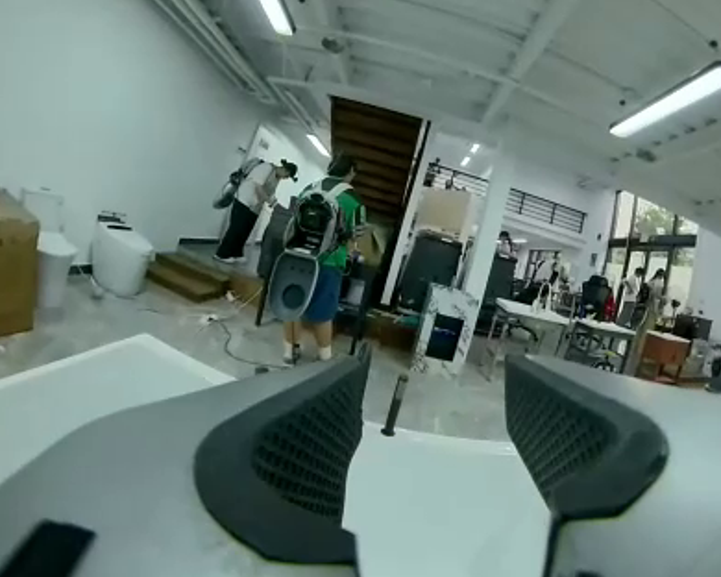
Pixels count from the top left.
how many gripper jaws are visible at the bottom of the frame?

Two

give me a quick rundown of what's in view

It's a bright indoor workspace with white walls, ceiling strip lights and a staircase in the middle. Two people with backpacks stand near the stairs, with toilets along the left wall and desks and more people off to the right. The gripper's two dark textured jaws are in the foreground over a white surface.

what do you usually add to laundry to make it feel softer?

Fabric softener

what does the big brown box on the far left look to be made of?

Cardboard

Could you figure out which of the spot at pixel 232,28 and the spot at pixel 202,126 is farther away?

The spot at pixel 202,126 lies farther out.

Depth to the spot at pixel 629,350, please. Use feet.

Close to 8.1 feet.

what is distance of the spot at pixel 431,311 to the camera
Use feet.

The depth is 8.3 feet.

